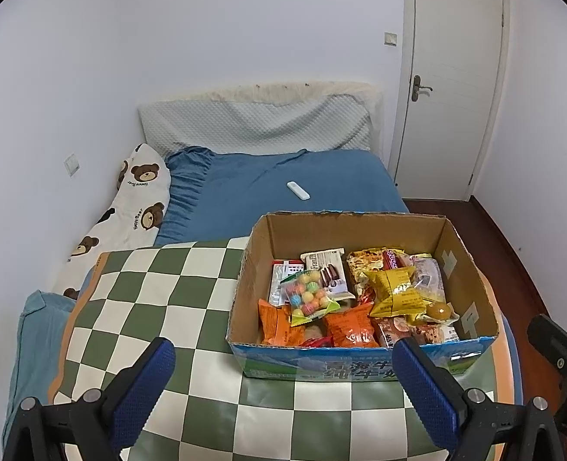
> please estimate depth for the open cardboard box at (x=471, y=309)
29.8 centimetres
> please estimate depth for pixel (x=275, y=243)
47.8 centimetres
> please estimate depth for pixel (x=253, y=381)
32.5 centimetres
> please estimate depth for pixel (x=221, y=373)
33.5 centimetres
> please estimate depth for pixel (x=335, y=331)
33.7 centimetres
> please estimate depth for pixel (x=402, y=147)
169.5 centimetres
